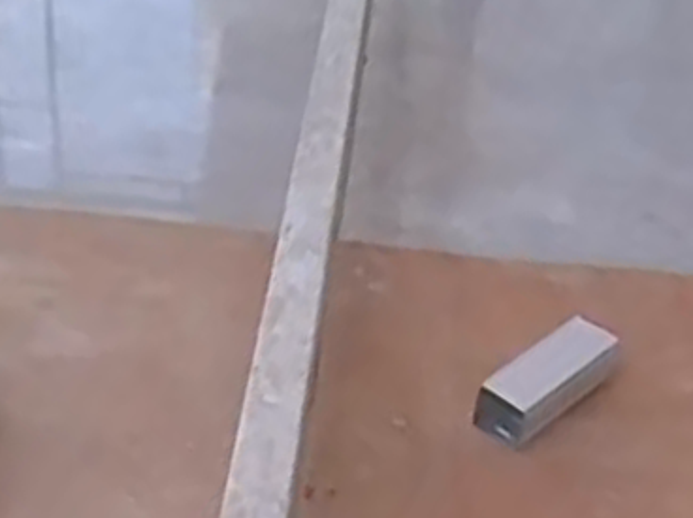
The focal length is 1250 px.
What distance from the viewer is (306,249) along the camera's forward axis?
2.724 ft

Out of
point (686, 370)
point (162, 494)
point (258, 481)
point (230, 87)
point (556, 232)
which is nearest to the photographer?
point (258, 481)

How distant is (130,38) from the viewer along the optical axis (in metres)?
1.302

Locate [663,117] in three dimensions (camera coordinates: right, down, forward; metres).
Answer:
(0.325, -0.145, 1.284)

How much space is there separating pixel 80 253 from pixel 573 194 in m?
0.453

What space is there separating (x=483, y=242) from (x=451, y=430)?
28.5 cm

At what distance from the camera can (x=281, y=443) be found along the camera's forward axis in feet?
2.233

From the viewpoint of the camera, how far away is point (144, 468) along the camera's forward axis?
797 millimetres

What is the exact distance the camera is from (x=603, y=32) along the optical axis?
149.8cm

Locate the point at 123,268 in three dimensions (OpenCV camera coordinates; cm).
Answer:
(-17.0, 0.7, 95.6)

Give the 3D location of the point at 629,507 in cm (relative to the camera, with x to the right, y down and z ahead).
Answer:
(17.4, 15.3, 78.1)

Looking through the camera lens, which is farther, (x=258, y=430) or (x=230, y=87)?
(x=230, y=87)

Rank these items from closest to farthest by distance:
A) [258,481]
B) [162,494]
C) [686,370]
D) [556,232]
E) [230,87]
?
[258,481] → [162,494] → [686,370] → [556,232] → [230,87]

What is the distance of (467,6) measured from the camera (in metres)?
1.602

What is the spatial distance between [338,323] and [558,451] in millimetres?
191

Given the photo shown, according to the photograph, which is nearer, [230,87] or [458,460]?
[458,460]

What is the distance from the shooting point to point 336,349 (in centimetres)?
89.4

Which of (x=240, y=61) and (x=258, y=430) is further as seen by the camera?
(x=240, y=61)

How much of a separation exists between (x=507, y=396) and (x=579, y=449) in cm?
5.7

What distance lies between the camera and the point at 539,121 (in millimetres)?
1251

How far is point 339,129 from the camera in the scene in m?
0.936

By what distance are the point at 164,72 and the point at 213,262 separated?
0.393 m

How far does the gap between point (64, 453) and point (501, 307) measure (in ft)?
1.125
